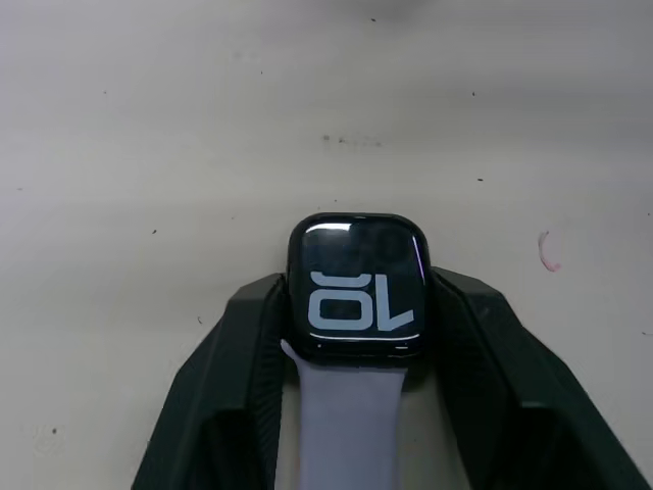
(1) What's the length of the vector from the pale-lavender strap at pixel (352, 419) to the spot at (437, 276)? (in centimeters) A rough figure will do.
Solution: 4 cm or so.
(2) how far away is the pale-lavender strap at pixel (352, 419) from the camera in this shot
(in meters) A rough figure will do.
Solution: It's roughly 0.08 m from the lens.
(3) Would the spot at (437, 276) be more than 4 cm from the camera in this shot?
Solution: yep
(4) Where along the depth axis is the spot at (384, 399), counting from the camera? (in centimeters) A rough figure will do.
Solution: The spot at (384, 399) sits about 8 cm away.
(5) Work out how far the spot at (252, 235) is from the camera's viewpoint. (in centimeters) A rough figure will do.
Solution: Close to 11 cm.
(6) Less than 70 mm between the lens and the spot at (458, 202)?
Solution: nope
